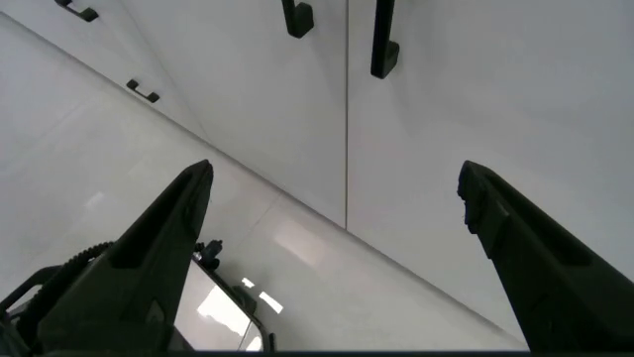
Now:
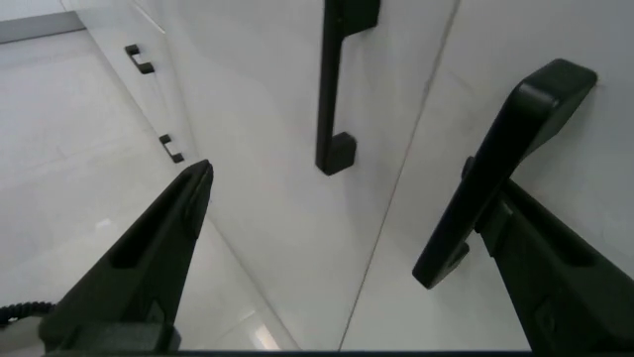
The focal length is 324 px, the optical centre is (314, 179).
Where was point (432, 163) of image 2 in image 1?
[360, 2]
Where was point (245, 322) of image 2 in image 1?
[266, 212]
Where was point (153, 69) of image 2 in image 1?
[96, 14]
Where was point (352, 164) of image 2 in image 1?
[313, 26]
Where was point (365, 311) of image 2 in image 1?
[352, 138]
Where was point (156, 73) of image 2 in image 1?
[100, 17]
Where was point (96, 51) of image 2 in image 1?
[2, 16]
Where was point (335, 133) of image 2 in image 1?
[296, 4]
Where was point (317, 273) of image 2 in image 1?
[312, 131]
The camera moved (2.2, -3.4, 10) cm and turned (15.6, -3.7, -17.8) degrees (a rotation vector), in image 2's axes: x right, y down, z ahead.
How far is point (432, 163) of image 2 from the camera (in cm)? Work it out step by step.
Same point in image 1: (360, 2)
Lens distortion: small
Without the rotation = (360, 2) rotated by (-15.6, 3.7, 17.8) degrees = (411, 124)
Parallax in y = 124 − 163 = -39 px
Pixels from centre = 124 − 179 = -55 px
Depth = (focal length × move down − pixels from centre × move ahead) / parallax = (324 × (-3.4) − (-55) × 10) / (-39) = (-1101.6 − (-550)) / (-39) = -551.6 / (-39) = 14.1 cm
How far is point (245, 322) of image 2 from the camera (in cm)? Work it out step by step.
Same point in image 1: (266, 212)
Lens distortion: small
Without the rotation = (266, 212) rotated by (-15.6, 3.7, 17.8) degrees = (262, 289)
Parallax in y = 289 − 322 = -33 px
Pixels from centre = 289 − 179 = 110 px
Depth = (focal length × move down − pixels from centre × move ahead) / parallax = (324 × (-3.4) − 110 × 10) / (-33) = (-1101.6 − 1100) / (-33) = -2201.6 / (-33) = 66.7 cm
